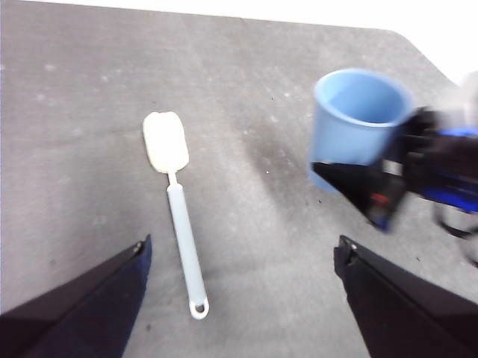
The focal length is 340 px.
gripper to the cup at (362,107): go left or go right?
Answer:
My answer: right.
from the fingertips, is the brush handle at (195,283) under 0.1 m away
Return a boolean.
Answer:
False
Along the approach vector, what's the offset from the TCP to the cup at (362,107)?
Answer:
Roughly 24.7 cm.
